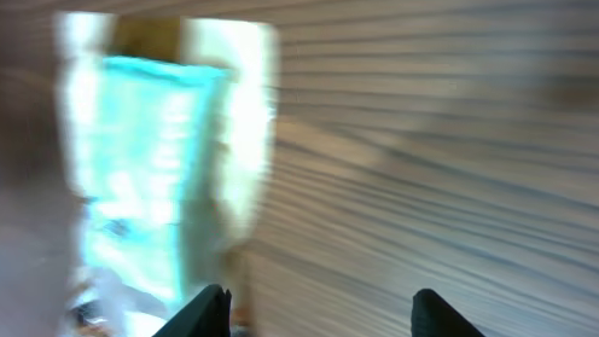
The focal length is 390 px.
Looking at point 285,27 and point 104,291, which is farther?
point 104,291

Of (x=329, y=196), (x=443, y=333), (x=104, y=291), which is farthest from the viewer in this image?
(x=104, y=291)

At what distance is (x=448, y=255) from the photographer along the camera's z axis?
156 mm

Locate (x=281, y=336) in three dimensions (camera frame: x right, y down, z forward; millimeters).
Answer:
(-10, 98, 230)

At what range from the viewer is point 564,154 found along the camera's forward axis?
0.121 meters

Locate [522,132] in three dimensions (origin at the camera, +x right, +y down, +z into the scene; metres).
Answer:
(0.076, -0.012, 0.127)

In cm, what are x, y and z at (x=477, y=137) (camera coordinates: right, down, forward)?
(6.4, -1.1, 13.5)

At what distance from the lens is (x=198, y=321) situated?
0.076 m

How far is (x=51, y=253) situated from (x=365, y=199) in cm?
33.8

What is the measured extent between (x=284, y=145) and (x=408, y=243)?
72 mm

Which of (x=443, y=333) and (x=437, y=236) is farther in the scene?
(x=437, y=236)

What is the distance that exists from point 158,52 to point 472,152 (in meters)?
0.164

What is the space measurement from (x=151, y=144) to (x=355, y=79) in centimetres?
9.8

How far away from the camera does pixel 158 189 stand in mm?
191

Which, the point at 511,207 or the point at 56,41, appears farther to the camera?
the point at 56,41

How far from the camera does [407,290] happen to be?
172mm

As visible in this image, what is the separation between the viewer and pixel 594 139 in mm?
115

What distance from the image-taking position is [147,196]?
19.7cm

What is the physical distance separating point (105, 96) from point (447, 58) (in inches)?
6.22

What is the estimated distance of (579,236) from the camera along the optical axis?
12.6cm

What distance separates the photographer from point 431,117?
14.3cm

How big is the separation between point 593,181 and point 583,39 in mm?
45

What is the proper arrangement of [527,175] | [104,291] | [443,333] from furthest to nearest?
[104,291] > [527,175] > [443,333]
